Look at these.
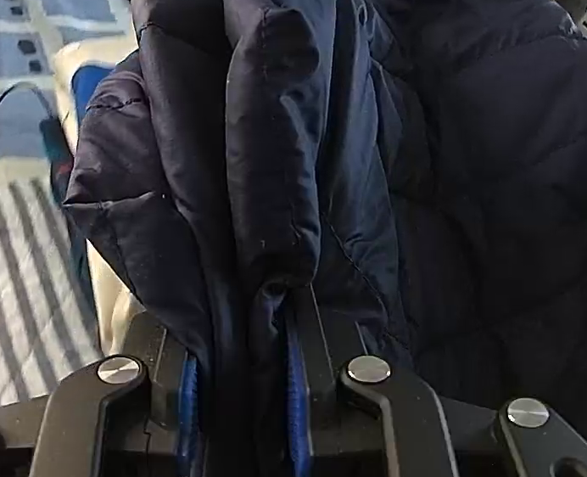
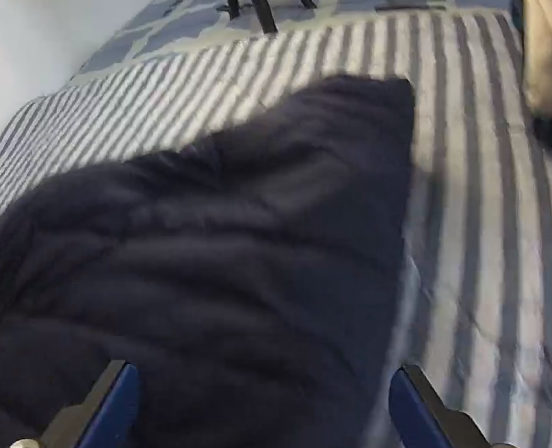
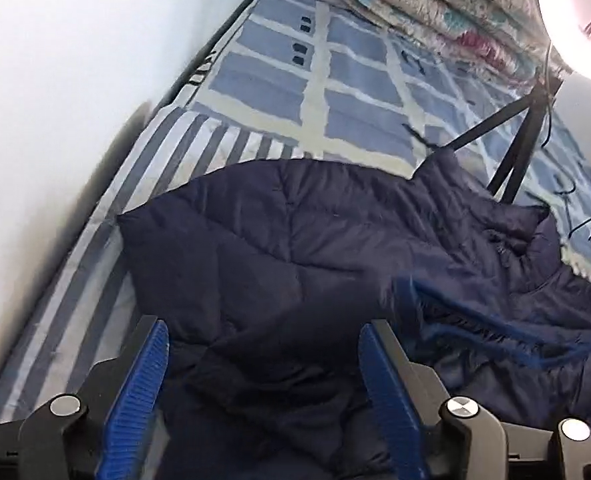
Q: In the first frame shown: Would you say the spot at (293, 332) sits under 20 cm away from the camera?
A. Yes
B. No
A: A. Yes
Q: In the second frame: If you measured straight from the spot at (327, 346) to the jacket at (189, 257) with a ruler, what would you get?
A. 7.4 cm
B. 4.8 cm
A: A. 7.4 cm
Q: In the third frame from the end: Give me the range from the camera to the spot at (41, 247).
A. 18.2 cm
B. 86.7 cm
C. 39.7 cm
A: C. 39.7 cm
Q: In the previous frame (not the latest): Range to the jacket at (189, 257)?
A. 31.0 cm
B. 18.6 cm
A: B. 18.6 cm
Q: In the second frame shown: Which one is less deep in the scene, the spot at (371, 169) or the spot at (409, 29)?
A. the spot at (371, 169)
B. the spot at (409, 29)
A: A. the spot at (371, 169)
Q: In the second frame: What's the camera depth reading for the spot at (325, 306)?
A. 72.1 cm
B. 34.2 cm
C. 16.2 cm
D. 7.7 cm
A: C. 16.2 cm
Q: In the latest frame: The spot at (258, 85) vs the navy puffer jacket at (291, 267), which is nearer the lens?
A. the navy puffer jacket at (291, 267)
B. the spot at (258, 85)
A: A. the navy puffer jacket at (291, 267)
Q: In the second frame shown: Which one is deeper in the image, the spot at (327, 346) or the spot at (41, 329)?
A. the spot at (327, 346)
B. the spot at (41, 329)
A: B. the spot at (41, 329)
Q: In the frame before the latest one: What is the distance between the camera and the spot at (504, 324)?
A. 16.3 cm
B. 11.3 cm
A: A. 16.3 cm
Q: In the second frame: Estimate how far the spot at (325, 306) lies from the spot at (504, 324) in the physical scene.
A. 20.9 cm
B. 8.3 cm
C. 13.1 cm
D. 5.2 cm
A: B. 8.3 cm
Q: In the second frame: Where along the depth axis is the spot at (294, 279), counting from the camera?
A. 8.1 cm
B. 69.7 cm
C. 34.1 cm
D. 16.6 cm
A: D. 16.6 cm
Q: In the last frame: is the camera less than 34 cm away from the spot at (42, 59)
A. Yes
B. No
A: A. Yes
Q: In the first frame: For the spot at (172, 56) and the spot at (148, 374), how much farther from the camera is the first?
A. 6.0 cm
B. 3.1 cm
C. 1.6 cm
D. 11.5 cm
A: B. 3.1 cm
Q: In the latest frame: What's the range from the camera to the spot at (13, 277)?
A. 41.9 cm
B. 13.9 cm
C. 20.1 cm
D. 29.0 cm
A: C. 20.1 cm
